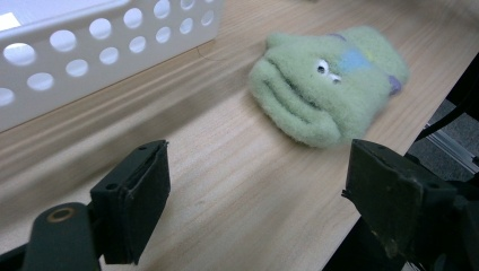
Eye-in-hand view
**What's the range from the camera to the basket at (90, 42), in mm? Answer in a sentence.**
The camera is separated from the basket at (90, 42) by 103 mm.

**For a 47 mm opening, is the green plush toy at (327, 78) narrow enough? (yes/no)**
No

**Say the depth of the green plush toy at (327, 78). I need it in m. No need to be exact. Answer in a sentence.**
The z-distance from the camera to the green plush toy at (327, 78) is 0.13 m.

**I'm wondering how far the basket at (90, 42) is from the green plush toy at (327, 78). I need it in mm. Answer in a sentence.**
The direct distance between the green plush toy at (327, 78) and the basket at (90, 42) works out to 116 mm.

